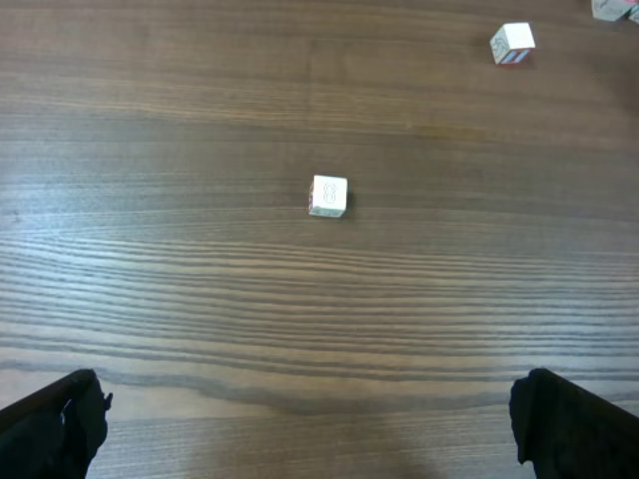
Depth comparison of the point at (598,151) and the point at (44,55): the farther is the point at (598,151).
The point at (189,298) appears at a camera distance of 0.379 m.
Looking at the point at (429,45) and the point at (244,205), what sits nearer the lens is the point at (244,205).
In this image, the depth of the point at (462,266) is roughly 0.421 m.
In camera coordinates, the point at (389,351) has a depth of 0.393 m.
Going straight from the point at (244,205) to the point at (389,351) covers 0.189 m.
